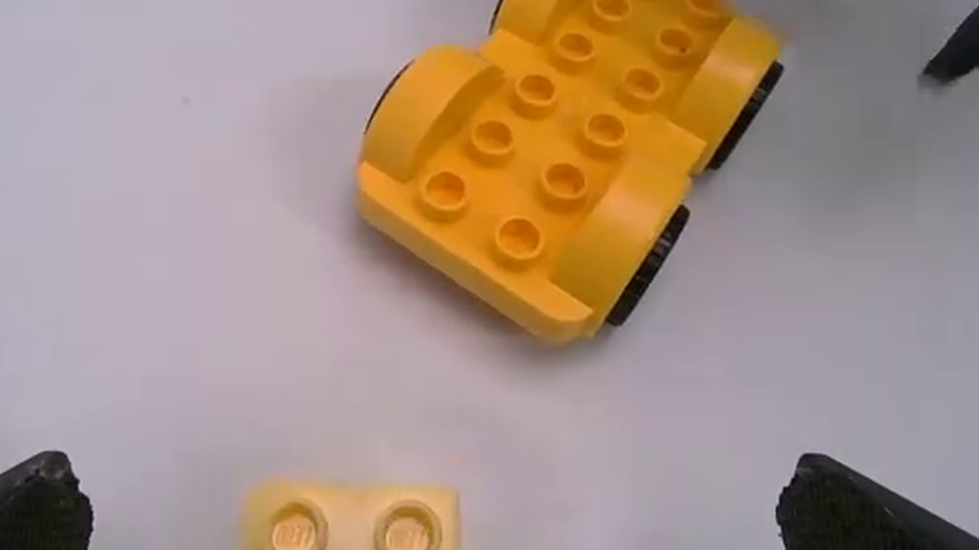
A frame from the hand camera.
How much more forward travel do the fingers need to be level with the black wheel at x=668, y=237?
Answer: 4.6 cm
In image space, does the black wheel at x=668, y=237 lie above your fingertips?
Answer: Yes
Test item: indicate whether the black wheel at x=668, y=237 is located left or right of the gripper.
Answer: Right
